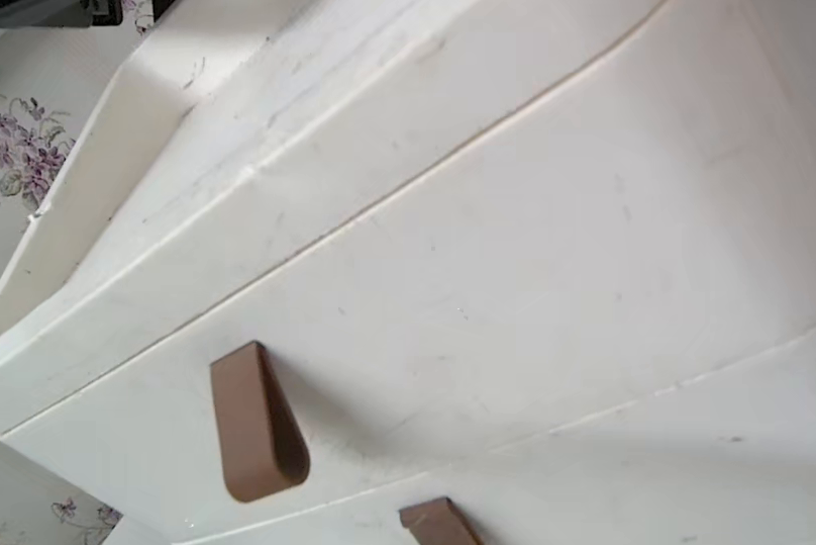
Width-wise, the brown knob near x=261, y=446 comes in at 1.7 cm.
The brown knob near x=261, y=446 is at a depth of 15.2 cm.
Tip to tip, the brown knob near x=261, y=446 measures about 3.4 cm.
